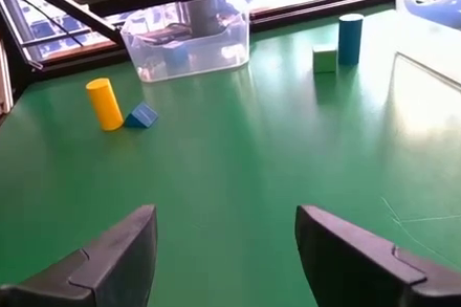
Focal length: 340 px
1. If a person looks straight into the lens, is the yellow cylinder at pixel (100,87) on their right side relative to the green block at pixel (323,50)?
yes
2. Which is horizontally closer to the left edge of the image, the yellow cylinder at pixel (100,87) or the green block at pixel (323,50)?
the yellow cylinder
